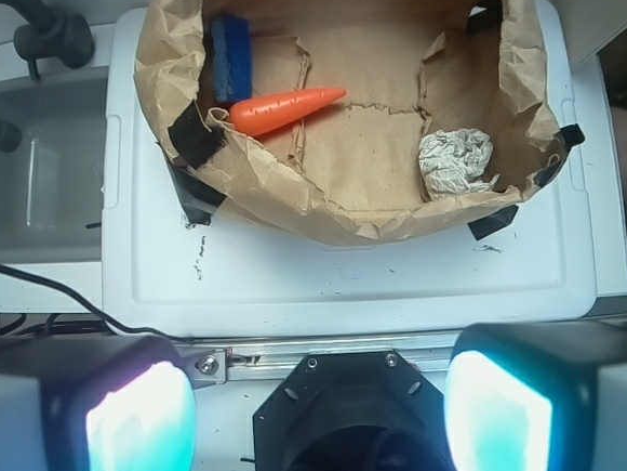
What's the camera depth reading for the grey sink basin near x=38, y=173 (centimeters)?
37.9 centimetres

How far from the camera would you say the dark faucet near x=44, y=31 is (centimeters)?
28.8 centimetres

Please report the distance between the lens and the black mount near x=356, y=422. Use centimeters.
20.6 centimetres

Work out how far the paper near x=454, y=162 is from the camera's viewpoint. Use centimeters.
25.3 centimetres

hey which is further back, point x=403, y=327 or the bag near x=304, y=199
Point x=403, y=327

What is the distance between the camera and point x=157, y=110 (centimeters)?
18.9 centimetres

